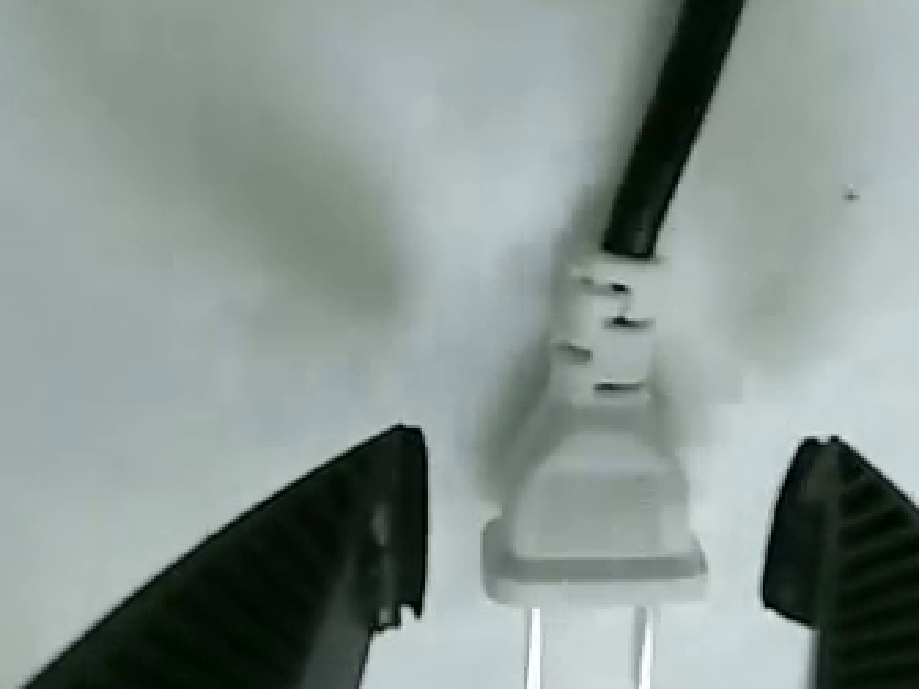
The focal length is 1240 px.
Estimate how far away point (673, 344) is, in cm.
14.3
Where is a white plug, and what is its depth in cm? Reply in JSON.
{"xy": [593, 528], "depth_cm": 14.1}
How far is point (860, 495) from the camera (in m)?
0.12
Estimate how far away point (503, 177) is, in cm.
13.1
